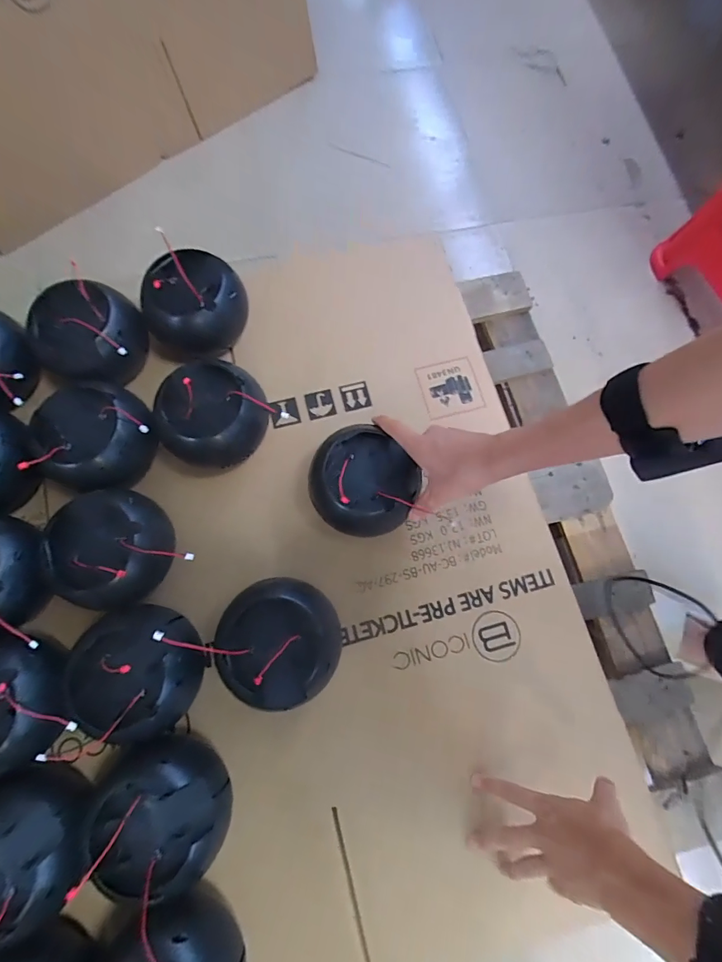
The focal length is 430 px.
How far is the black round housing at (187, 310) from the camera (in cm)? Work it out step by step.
Endpoints: (139, 303), (248, 303)
Actual size ≈ 14.3 cm
Size in the image = 248 - 139 = 109 px
Distance = focal length × actual size / size in the image = 430 × 14.3 / 109 = 56.4 cm
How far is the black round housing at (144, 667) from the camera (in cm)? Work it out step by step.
Endpoints: (65, 675), (204, 675)
Actual size ≈ 14.7 cm
Size in the image = 204 - 65 = 139 px
Distance = focal length × actual size / size in the image = 430 × 14.7 / 139 = 45.5 cm
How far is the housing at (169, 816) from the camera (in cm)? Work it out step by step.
Endpoints: (162, 736), (162, 900)
Actual size ≈ 16.4 cm
Size in the image = 900 - 736 = 164 px
Distance = focal length × actual size / size in the image = 430 × 16.4 / 164 = 43.0 cm
